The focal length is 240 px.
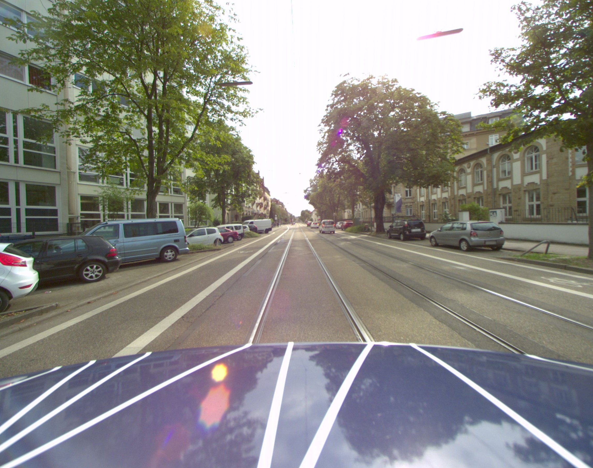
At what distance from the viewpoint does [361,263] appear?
9.16 m

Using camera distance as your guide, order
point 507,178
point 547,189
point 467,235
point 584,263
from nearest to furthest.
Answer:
point 584,263, point 467,235, point 547,189, point 507,178

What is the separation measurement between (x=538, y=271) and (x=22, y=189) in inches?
905

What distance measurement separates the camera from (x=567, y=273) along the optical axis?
7112 millimetres

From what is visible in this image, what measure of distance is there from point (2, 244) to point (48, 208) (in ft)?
16.4

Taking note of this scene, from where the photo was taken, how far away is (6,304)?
15.0 feet

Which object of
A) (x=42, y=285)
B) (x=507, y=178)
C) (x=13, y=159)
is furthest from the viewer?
(x=507, y=178)

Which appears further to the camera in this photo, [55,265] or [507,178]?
[507,178]

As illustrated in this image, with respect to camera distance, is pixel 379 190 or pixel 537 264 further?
pixel 379 190

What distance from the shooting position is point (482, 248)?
10.9 metres

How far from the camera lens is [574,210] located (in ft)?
56.4

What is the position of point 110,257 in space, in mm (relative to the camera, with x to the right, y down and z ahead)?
(-5842, 729, 7287)

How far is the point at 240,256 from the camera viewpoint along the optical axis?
1244cm

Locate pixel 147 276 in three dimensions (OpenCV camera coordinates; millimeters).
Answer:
(-5156, 1439, 8101)

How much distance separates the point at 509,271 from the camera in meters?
7.59

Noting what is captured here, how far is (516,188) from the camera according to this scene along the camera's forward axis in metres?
20.7

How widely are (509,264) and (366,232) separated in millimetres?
21545

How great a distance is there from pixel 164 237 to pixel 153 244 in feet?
1.77

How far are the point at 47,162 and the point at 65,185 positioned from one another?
1500mm

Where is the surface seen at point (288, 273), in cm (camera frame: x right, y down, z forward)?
(-28, 127, 775)

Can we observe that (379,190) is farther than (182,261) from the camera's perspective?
Yes

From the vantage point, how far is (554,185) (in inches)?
691

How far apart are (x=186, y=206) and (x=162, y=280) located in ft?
73.6
